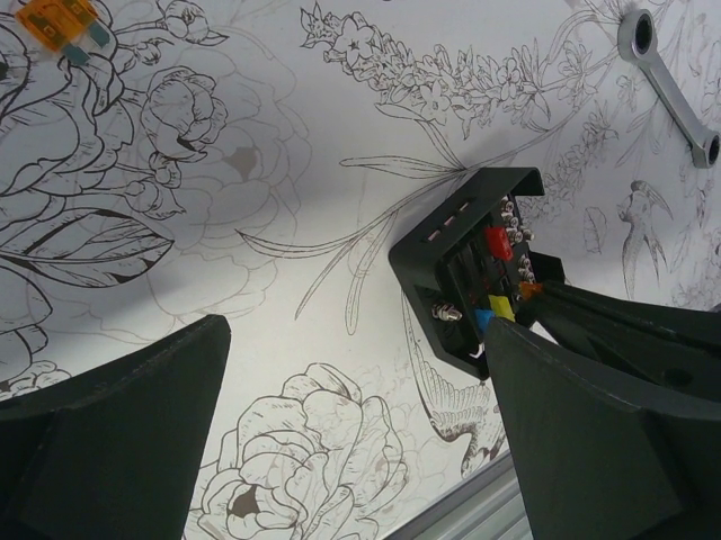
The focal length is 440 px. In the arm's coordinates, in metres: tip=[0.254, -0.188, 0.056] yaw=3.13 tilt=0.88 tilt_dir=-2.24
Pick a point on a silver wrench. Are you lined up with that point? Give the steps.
Silver wrench: pixel (670, 84)
Spot straight below the gripper: (274, 291)
Error right in the image ≈ 0.357 m
Error up in the image ≈ 0.121 m
Image right, in the arm's axes = (cos(yaw), sin(yaw)) = (cos(3.13), sin(3.13)) = (-1.000, 0.012)
Image up, in the arm's axes = (-sin(yaw), cos(yaw)) = (-0.012, -1.000)
Move = error right × image right + error up × image up = 0.357 × (-1.000, 0.012) + 0.121 × (-0.012, -1.000) = (-0.358, -0.117) m
New position = tip + move = (0.254, -0.188) + (-0.358, -0.117) = (-0.104, -0.305) m
Distance to move = √((-0.358)² + (-0.117)²) = 0.377 m
Lined up (within 0.02 m)? 0.377 ≥ 0.02, so no
